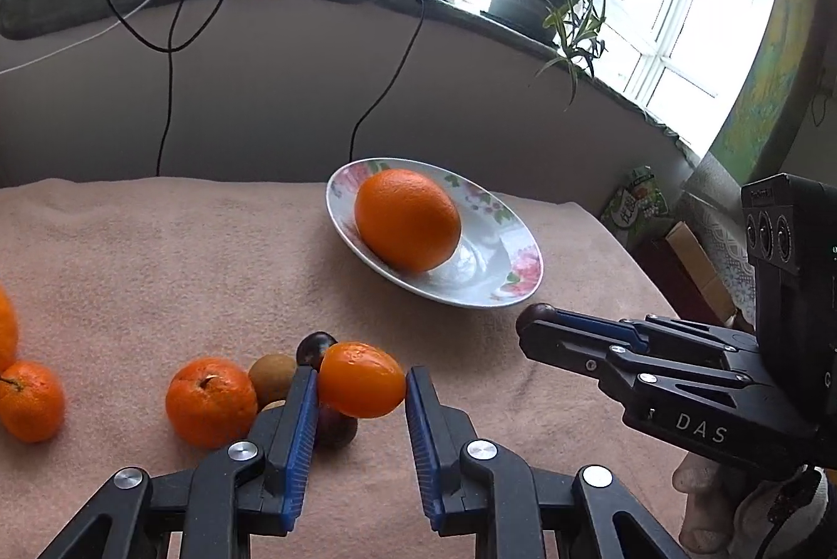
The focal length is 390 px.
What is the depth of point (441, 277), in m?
0.28
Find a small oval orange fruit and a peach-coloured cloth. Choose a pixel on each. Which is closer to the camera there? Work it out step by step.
Small oval orange fruit: pixel (361, 381), depth ≈ 11.2 cm
Peach-coloured cloth: pixel (127, 282), depth ≈ 20.1 cm
Comparison: 11.2 < 20.1
Closer: small oval orange fruit
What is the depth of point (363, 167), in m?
0.32
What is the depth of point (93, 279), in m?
0.19
